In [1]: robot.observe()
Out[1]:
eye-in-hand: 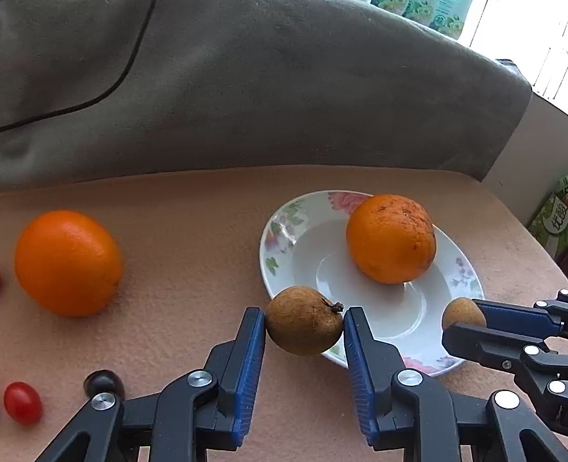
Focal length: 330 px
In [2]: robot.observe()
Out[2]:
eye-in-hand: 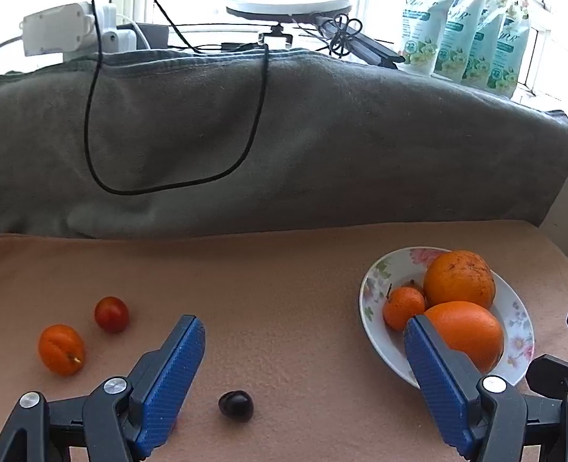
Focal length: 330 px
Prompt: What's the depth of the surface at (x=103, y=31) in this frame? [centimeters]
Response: 22.9 centimeters.

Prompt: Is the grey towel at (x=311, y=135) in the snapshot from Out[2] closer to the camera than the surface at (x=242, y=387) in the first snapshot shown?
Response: No.

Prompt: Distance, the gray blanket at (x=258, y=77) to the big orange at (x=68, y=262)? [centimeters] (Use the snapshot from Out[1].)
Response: 18.9 centimeters.

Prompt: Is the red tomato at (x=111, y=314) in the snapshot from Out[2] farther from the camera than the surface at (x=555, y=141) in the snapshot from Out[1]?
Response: No.

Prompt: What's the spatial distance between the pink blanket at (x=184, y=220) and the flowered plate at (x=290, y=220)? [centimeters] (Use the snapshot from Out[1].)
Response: 8.7 centimeters.

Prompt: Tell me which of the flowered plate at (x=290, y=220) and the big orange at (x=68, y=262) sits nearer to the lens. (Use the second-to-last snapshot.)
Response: The big orange.

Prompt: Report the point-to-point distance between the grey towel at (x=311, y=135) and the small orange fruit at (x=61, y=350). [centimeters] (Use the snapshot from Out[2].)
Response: 27.7 centimeters.

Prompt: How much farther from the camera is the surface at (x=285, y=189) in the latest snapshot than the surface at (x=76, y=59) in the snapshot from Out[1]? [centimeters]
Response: 12.1 centimeters.

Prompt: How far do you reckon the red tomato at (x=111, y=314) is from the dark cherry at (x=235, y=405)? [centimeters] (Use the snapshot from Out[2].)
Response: 12.8 centimeters.

